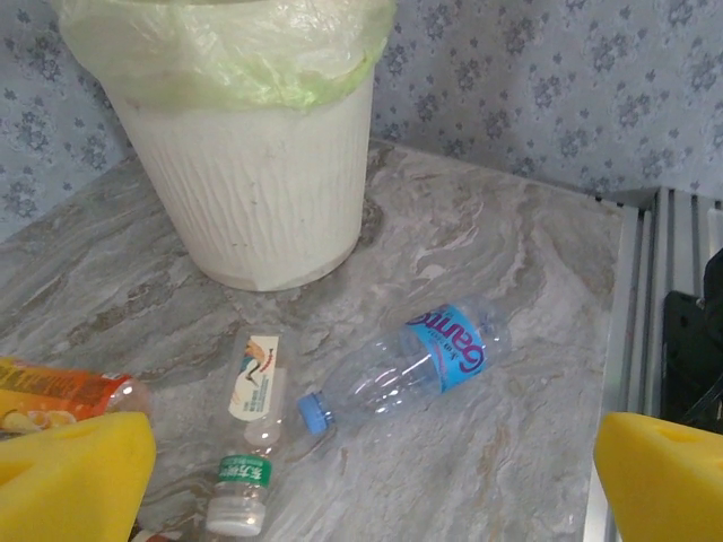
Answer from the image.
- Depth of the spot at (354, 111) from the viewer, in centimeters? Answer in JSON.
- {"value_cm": 38.4}
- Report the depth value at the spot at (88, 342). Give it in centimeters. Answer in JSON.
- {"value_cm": 45.2}
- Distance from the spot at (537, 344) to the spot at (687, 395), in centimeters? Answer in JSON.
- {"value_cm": 13.9}
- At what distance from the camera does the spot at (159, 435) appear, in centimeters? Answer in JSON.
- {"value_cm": 38.9}
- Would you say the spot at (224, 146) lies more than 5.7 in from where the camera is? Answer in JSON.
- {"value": true}
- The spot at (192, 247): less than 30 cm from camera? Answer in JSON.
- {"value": false}
